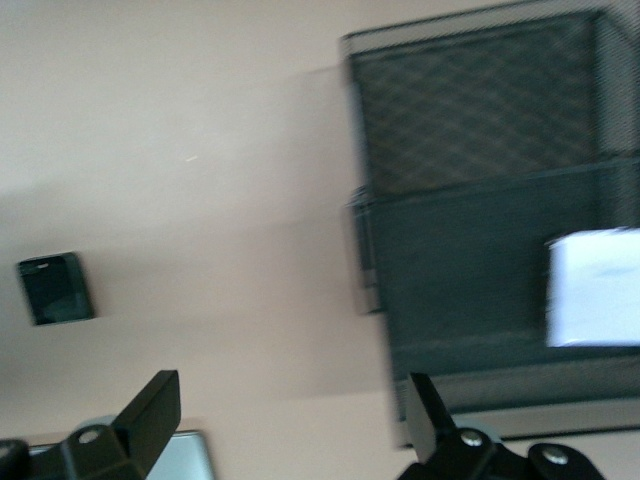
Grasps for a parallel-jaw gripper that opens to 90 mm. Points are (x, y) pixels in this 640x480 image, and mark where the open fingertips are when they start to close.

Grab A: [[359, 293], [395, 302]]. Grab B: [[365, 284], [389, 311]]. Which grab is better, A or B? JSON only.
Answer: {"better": "A", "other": "too_narrow"}

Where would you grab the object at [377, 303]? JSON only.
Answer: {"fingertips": [[358, 312], [400, 310]]}

